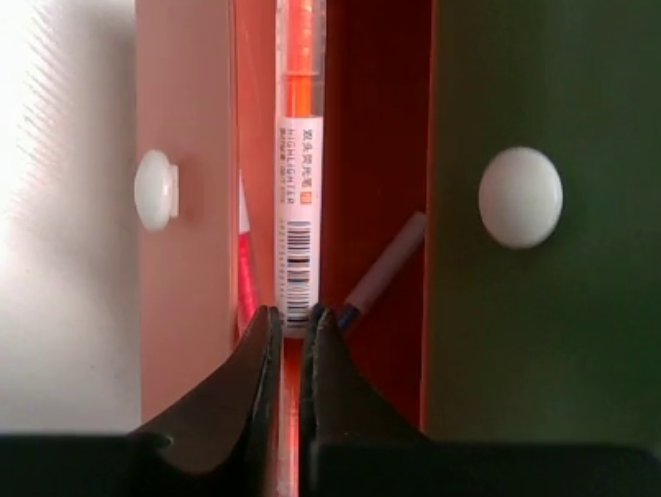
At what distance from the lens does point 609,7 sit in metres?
0.129

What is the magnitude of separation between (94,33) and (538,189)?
0.678 ft

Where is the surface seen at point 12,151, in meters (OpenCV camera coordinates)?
(-0.126, -0.038, 0.253)

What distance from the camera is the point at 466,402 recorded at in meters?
0.169

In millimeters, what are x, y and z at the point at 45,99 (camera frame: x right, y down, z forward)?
(-115, -60, 258)

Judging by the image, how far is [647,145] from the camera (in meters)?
0.125

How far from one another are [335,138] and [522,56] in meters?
0.101

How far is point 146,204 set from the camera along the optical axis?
0.559 ft

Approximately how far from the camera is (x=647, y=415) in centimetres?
12.7

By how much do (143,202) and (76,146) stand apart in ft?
0.375

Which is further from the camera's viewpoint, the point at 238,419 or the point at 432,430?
the point at 432,430

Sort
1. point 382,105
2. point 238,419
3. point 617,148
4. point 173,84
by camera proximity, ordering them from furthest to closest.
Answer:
point 382,105 > point 173,84 > point 617,148 > point 238,419

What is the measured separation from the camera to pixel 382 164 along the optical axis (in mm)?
249

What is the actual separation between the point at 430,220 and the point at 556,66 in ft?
0.178

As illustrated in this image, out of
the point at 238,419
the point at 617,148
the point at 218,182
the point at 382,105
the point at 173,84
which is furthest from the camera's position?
the point at 382,105

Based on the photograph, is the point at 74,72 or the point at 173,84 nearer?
the point at 173,84

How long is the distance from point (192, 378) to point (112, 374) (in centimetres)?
12.5

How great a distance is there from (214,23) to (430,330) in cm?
9.9

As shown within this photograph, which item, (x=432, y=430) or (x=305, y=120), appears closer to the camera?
(x=305, y=120)

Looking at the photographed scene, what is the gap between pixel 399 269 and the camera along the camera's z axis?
255 millimetres

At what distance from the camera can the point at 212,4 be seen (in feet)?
0.499

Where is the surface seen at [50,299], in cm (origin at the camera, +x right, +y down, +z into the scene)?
(-11.6, 2.1, 26.5)

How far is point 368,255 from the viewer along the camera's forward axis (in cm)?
25.0
